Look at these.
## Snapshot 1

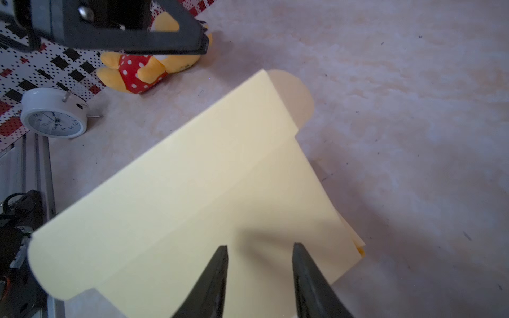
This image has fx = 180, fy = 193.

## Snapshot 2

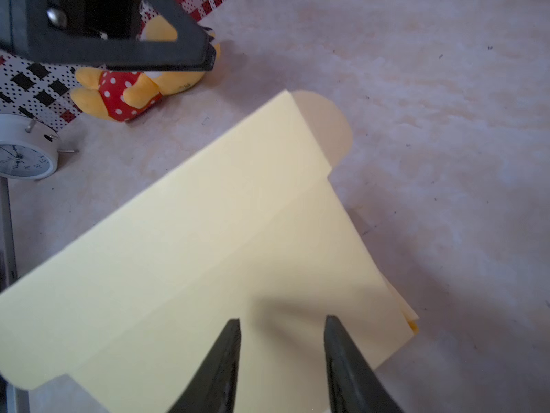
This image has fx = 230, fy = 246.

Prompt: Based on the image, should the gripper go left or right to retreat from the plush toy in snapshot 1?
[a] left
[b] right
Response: b

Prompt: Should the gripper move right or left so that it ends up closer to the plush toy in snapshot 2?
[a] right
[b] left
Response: b

